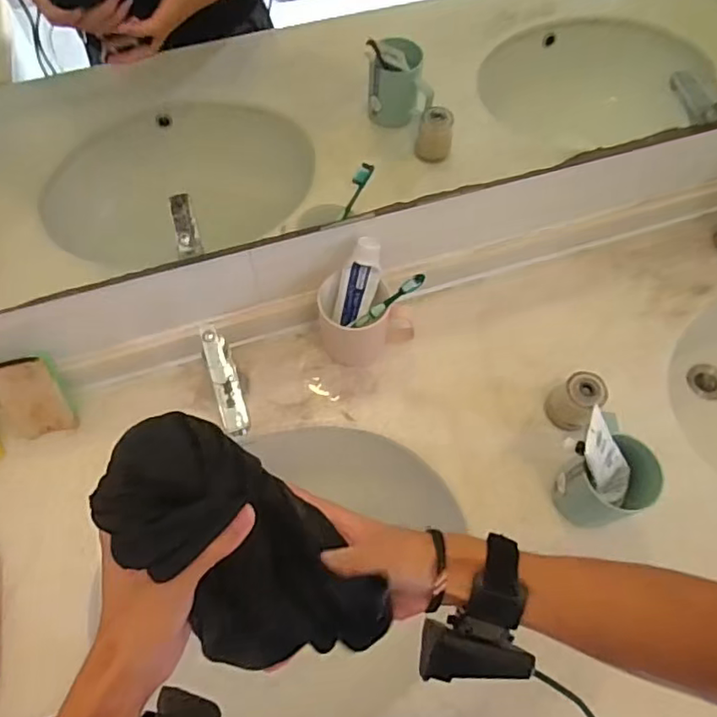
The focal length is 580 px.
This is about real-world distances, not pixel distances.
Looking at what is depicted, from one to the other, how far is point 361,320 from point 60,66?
2.475 feet

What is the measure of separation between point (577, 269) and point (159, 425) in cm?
67.9

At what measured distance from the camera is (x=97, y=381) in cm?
69.8

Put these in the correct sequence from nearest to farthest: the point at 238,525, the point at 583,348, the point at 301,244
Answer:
the point at 238,525 < the point at 301,244 < the point at 583,348

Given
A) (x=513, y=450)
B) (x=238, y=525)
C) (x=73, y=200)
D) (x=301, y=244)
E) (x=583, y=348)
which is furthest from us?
(x=73, y=200)

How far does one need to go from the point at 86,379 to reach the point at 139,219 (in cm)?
32.2

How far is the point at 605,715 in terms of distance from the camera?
1.355m

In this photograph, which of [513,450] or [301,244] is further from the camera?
[513,450]

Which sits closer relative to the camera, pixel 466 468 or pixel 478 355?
pixel 466 468

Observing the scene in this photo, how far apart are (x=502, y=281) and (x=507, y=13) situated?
54.0 centimetres

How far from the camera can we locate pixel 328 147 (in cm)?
92.5

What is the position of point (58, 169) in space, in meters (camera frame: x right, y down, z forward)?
(-0.470, -0.297, 0.893)

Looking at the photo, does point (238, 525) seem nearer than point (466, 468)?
Yes

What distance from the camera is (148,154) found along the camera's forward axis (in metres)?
0.940

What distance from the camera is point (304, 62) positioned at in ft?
3.262

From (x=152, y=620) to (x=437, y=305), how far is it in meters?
0.570

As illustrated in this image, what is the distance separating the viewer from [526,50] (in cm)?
111.6

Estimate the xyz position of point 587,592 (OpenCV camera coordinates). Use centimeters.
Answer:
(14.6, 15.0, 38.2)

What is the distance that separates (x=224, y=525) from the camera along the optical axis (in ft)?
1.078

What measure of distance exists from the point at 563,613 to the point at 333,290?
1.402 feet

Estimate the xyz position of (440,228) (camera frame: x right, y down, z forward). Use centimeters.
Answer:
(12.9, -20.5, 92.1)

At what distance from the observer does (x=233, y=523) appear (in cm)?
33.1

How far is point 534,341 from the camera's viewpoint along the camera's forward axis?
0.809 m
